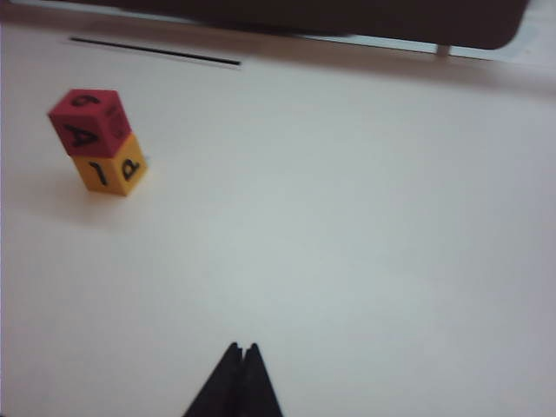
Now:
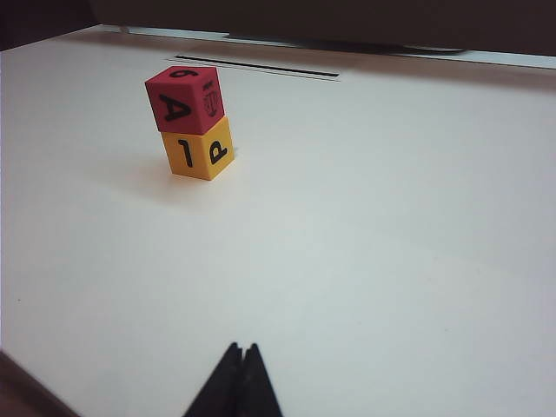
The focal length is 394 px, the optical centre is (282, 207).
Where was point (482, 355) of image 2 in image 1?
[350, 333]
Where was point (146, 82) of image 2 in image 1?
[50, 113]
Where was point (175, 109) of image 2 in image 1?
[81, 137]
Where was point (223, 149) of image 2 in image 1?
[135, 165]
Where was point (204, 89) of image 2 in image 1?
[108, 115]
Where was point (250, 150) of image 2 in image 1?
[161, 158]
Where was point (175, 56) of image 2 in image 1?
[68, 37]
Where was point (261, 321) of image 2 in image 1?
[185, 330]
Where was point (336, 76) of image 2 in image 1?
[238, 64]
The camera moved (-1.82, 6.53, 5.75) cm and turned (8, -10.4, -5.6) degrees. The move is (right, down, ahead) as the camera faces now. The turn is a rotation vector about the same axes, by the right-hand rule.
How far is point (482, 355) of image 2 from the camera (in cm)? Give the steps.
Match in image 1: (350, 333)
Lens distortion: small
With the camera's turn undone = (350, 333) rotated by (-8, 10.4, 5.6) degrees = (416, 416)
Parallax in x = 416 - 482 = -66 px
Pixels from centre = 416 - 282 = 134 px
Depth = (focal length · move right - pixels from centre · move ahead) / parallax = (394 · (-1.82) - 134 · 5.75) / (-66) = (-717.08 - 770.5) / (-66) = -1487.58 / (-66) = 22.5 cm
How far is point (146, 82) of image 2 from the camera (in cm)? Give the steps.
Match in image 1: (50, 113)
Lens distortion: small
With the camera's turn undone = (50, 113) rotated by (-8, 10.4, 5.6) degrees = (149, 158)
Parallax in y = 158 - 82 = 76 px
Pixels from centre = 158 - 207 = -49 px
Depth = (focal length · move down - pixels from centre · move ahead) / parallax = (394 · 6.53 - (-49) · 5.75) / 76 = (2572.82 - (-281.75)) / 76 = 2854.57 / 76 = 37.6 cm
